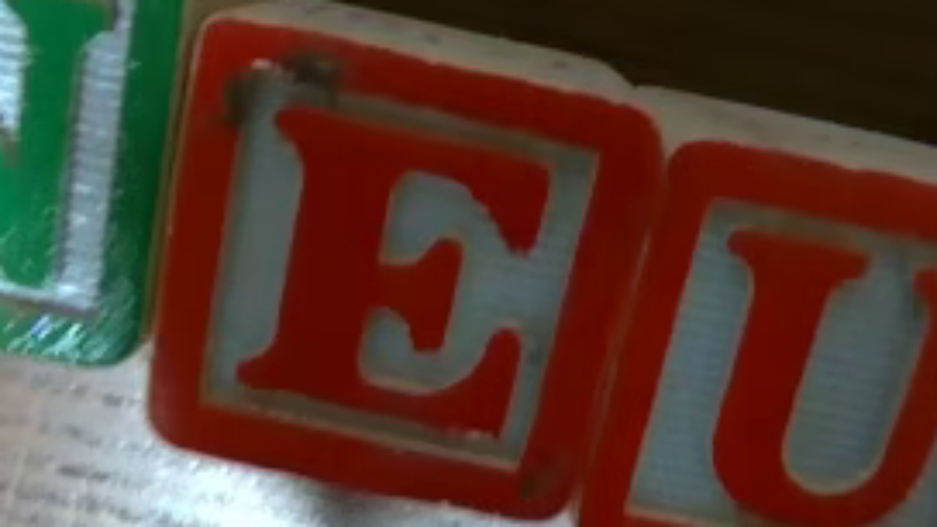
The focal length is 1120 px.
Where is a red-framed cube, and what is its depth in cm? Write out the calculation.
Location: (421, 160)
Edges: (172, 206), (623, 308)
Span in pixels = √((623 - 172)² + (308 - 206)²) = 462 px
Physical span ≈ 2.9 cm
Distance = focal length · physical span / span in pixels = 1120 · 2.9 / 462 = 7.0 cm
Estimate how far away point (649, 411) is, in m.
0.074
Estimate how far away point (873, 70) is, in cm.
9.7
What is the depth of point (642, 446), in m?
0.075
